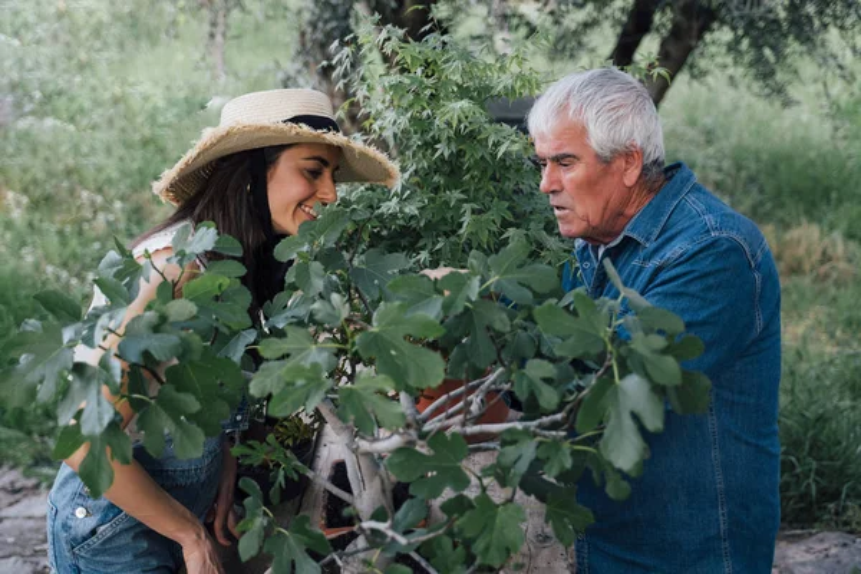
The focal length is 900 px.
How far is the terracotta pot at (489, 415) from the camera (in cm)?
198.3
